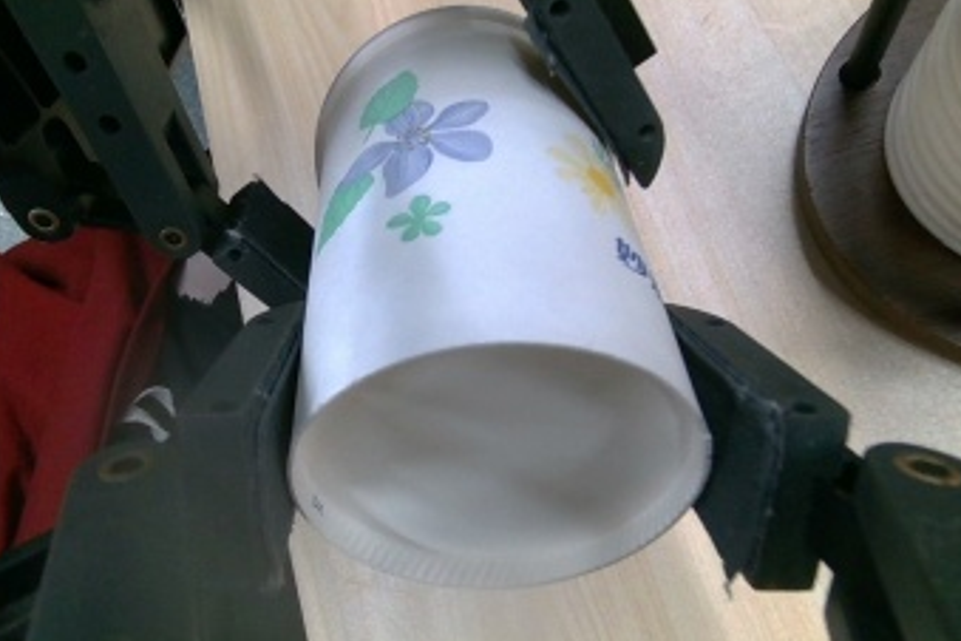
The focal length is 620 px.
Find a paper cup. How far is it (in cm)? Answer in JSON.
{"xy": [500, 449], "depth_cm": 7.0}
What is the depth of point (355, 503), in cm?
7.2
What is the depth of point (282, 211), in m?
0.128
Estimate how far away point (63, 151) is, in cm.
10.4
